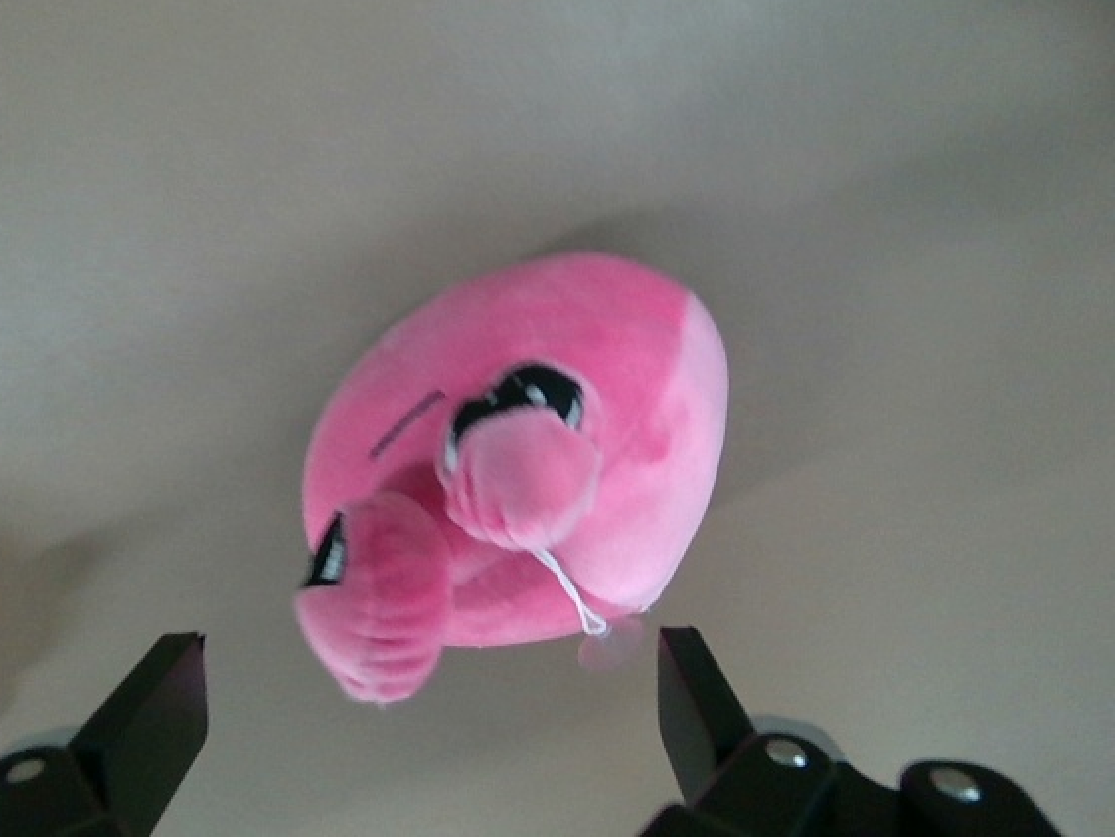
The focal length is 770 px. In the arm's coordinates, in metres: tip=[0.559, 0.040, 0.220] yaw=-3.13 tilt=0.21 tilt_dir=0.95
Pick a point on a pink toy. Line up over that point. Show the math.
Pink toy: at (511, 460)
Spot straight below the gripper: (462, 537)
Gap right in the picture ≈ 0.014 m
Gap up in the picture ≈ 0.025 m
Picture right, in the arm's axes = (cos(yaw), sin(yaw)) = (cos(-3.13), sin(-3.13)) = (-1.000, -0.012)
Picture up, in the arm's axes = (-sin(yaw), cos(yaw)) = (0.012, -1.000)
Move = gap right · picture right + gap up · picture up = 0.014 · (-1.000, -0.012) + 0.025 · (0.012, -1.000) = (-0.014, -0.025) m
Goal = tip + move = (0.559, 0.040) + (-0.014, -0.025) = (0.545, 0.015) m
Distance to move = √((-0.014)² + (-0.025)²) = 0.029 m
Lined up to begin with (within 0.02 m)? 0.029 ≥ 0.02, so no
